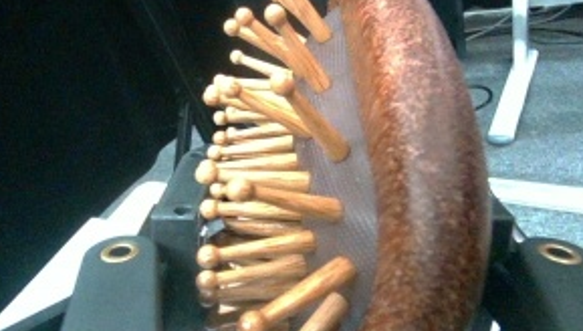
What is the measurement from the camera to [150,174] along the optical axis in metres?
1.543

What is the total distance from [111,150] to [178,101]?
308mm

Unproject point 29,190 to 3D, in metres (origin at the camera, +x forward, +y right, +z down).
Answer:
(1.166, -0.722, 0.070)

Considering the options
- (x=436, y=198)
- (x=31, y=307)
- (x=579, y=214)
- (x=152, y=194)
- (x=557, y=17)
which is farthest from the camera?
(x=557, y=17)

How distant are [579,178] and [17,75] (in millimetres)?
1494

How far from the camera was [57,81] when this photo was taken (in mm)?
1201

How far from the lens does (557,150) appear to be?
1262 millimetres

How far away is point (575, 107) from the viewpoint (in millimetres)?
1365

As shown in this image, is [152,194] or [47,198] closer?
[152,194]

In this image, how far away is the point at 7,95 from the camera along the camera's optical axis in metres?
1.091

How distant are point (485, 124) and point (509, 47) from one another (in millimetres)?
471

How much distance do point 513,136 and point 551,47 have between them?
545 mm

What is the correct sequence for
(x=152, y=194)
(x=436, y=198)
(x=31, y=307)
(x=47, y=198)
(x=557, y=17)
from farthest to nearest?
(x=557, y=17) > (x=47, y=198) > (x=152, y=194) > (x=31, y=307) > (x=436, y=198)

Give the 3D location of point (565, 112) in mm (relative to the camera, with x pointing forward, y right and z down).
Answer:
(1368, 831, -163)

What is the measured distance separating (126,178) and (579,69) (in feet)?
5.102

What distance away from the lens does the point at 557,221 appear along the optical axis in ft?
3.649

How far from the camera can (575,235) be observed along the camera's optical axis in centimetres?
107.2

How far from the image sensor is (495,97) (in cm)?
151.1

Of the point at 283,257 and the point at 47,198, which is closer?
the point at 283,257

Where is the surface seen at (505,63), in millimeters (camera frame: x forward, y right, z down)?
(1630, 778, -373)

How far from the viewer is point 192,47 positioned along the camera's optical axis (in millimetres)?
1494

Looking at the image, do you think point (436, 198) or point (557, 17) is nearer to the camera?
point (436, 198)

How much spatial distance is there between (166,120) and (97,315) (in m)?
1.591
